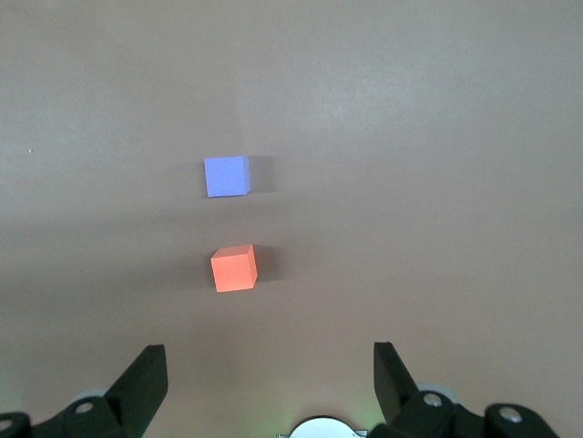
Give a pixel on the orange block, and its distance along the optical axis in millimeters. (233, 269), 578 mm
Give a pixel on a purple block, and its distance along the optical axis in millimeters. (226, 176), 550 mm
